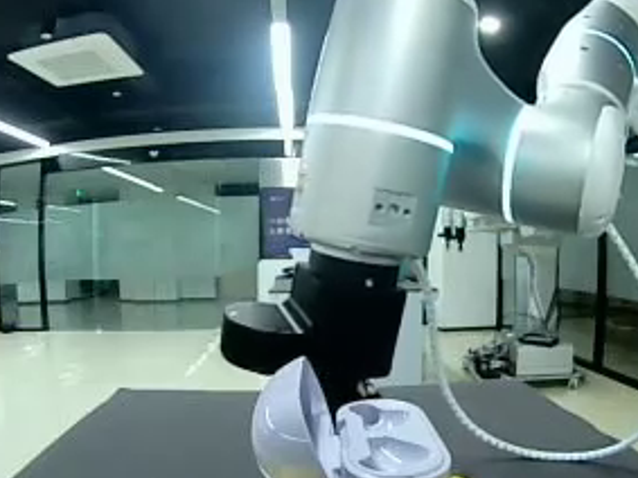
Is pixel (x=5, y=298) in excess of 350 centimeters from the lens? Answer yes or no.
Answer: Yes.
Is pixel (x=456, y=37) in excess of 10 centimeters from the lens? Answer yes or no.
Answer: Yes.
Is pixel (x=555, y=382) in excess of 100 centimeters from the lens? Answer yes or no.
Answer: Yes.
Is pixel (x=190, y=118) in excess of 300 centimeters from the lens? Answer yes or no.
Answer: Yes.
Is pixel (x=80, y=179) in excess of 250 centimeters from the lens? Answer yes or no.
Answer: Yes.
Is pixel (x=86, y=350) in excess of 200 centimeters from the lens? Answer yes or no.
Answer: Yes.
